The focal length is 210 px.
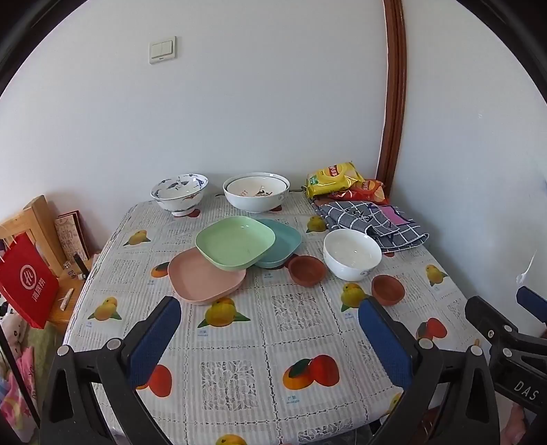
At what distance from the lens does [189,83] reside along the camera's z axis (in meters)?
0.529

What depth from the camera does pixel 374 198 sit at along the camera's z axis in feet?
2.018

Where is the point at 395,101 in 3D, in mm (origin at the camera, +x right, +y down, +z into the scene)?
(462, -470, 619)

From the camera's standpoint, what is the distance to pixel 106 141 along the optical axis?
0.539 m

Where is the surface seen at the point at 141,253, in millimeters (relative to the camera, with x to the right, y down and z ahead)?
(-326, 70, 448)

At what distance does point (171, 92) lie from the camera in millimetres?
529

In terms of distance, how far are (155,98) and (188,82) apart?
4.70 inches

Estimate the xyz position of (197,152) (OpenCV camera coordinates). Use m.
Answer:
(-0.249, -0.237, 0.650)

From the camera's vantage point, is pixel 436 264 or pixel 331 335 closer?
pixel 331 335

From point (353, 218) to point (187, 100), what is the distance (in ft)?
1.972

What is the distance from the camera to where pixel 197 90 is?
547 millimetres

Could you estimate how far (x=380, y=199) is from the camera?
0.607m

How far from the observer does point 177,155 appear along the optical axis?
0.638 meters

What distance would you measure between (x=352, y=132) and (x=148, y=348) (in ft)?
2.730

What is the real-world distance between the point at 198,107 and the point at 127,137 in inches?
10.55

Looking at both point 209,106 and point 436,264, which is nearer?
point 436,264

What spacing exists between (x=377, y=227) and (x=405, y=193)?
33.1cm

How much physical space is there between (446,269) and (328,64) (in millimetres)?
786

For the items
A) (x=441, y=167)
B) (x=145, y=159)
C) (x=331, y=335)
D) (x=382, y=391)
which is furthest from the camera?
(x=145, y=159)

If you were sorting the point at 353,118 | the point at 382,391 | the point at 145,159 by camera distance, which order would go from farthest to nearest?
the point at 353,118 → the point at 145,159 → the point at 382,391

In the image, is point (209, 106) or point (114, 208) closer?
point (209, 106)

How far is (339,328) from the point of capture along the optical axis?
0.308m

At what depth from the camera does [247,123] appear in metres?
0.637
